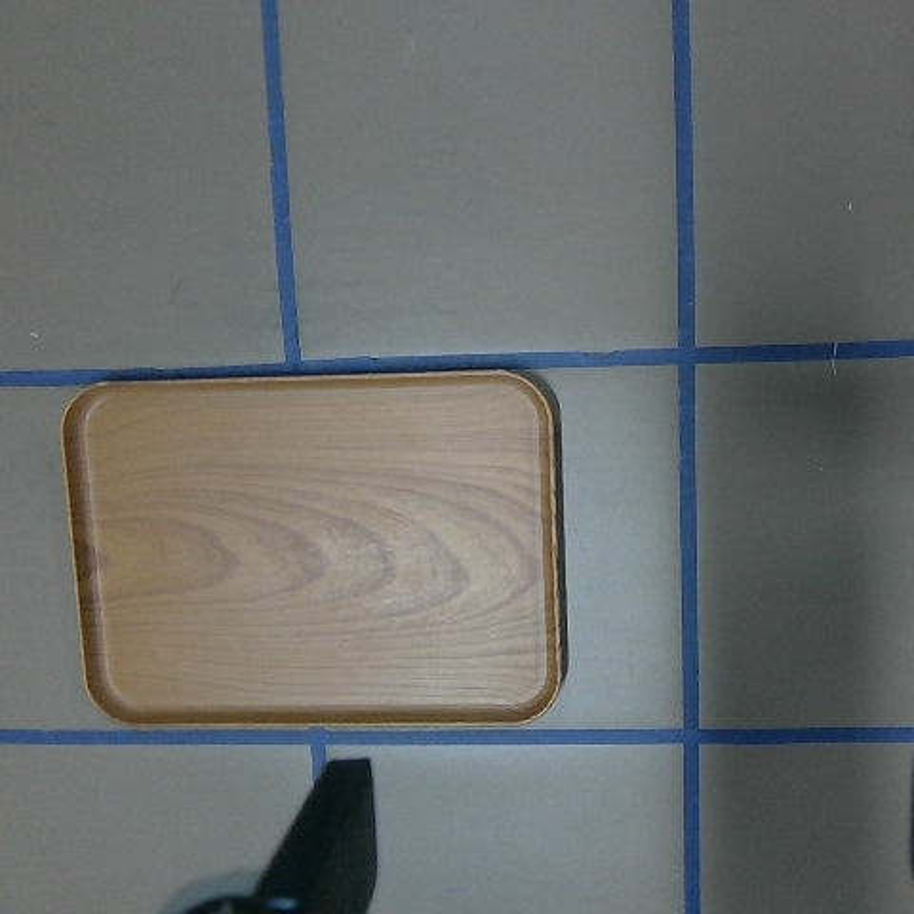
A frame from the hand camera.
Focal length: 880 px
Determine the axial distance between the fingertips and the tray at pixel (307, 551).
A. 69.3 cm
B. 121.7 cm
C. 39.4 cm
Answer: C.
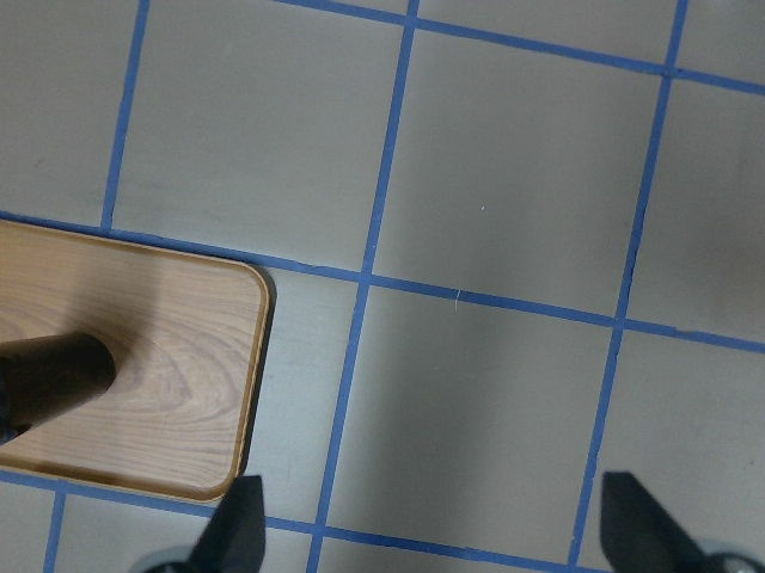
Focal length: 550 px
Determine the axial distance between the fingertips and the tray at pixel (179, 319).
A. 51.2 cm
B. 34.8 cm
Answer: B.
